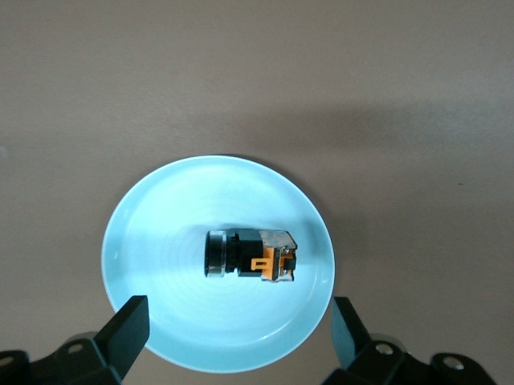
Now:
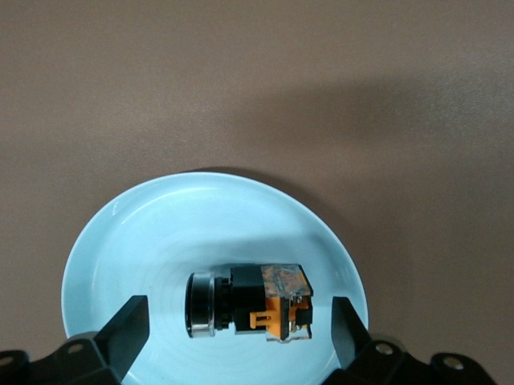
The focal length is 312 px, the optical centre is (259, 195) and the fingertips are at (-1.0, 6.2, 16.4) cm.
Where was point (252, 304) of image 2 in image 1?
[253, 253]
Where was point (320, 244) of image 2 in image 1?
[304, 216]
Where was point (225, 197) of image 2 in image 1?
[235, 177]
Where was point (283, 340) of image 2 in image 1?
[273, 280]
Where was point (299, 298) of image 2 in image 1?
[287, 250]
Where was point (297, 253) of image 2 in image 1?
[286, 222]
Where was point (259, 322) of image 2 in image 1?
[257, 266]
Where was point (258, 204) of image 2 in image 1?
[260, 183]
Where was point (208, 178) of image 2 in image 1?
[224, 161]
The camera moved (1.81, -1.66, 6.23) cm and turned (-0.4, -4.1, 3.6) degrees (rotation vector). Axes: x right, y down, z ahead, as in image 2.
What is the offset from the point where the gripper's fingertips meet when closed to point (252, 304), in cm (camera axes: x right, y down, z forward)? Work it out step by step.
Match in image 1: (253, 253)
Lens distortion: small
Without the rotation = (253, 253) rotated by (0.4, 4.1, -3.6) degrees = (279, 250)
Shift in y = 250 − 304 = -54 px
Pixels from centre = 250 − 195 = 55 px
Depth = (focal length × move down − pixels from centre × move ahead) / shift = (312 × (-1.66) − 55 × 6.23) / (-54) = (-517.92 − 342.65) / (-54) = -860.57 / (-54) = 15.9 cm
Right of the camera = (x − centre x) × depth / focal length = (252 − 259) × 15.9 / 312 = -0.4 cm
Down from the camera = (y − centre y) × depth / focal length = (304 − 195) × 15.9 / 312 = 5.6 cm
From the fingertips = (right, down, depth) − fingertips = (-0.4, 5.6, 15.9) − (-1.0, 6.2, 16.4) = (0.6, -0.6, -0.5) cm
If I closed now, would that point be between the fingertips? yes
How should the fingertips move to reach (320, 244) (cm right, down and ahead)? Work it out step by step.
Match in image 1: (304, 216)
Lens distortion: small
Without the rotation = (304, 216) rotated by (0.4, 4.1, -3.6) degrees = (328, 210)
Shift in y = 210 − 244 = -34 px
Pixels from centre = 210 − 195 = 15 px
Depth = (focal length × move down − pixels from centre × move ahead) / shift = (312 × (-1.66) − 15 × 6.23) / (-34) = (-517.92 − 93.45) / (-34) = -611.37 / (-34) = 18.0 cm
Right of the camera = (x − centre x) × depth / focal length = (320 − 259) × 18.0 / 312 = 3.5 cm
Down from the camera = (y − centre y) × depth / focal length = (244 − 195) × 18.0 / 312 = 2.8 cm
From the fingertips = (right, down, depth) − fingertips = (3.5, 2.8, 18.0) − (-1.0, 6.2, 16.4) = (4.5, -3.4, 1.6) cm
If I closed now, would that point be between the fingertips? no
